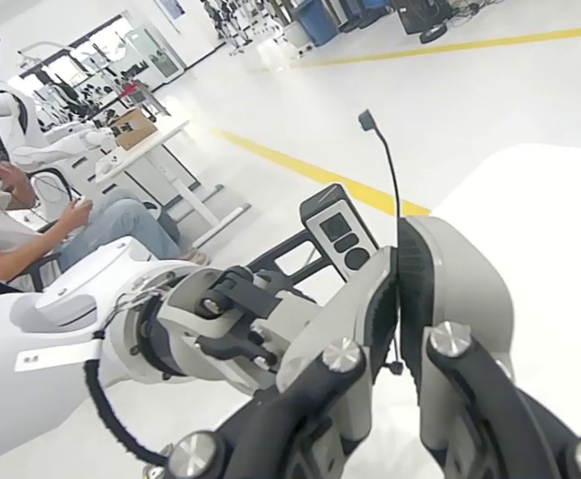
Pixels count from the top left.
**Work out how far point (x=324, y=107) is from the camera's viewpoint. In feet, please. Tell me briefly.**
The photo places point (x=324, y=107) at a depth of 11.6 feet.

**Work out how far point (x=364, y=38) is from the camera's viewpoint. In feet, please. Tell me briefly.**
The photo places point (x=364, y=38) at a depth of 14.8 feet.

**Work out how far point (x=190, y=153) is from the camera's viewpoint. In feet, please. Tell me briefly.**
The photo places point (x=190, y=153) at a depth of 15.8 feet.

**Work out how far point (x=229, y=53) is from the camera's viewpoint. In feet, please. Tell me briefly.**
The photo places point (x=229, y=53) at a depth of 20.3 feet.

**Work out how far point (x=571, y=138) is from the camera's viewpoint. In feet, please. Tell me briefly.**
The photo places point (x=571, y=138) at a depth of 4.6 feet.

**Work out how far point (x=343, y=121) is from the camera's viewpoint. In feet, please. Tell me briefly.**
The photo places point (x=343, y=121) at a depth of 10.0 feet.

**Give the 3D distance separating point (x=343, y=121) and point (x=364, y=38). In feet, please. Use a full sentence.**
The real-world distance between point (x=343, y=121) and point (x=364, y=38) is approximately 6.8 feet.

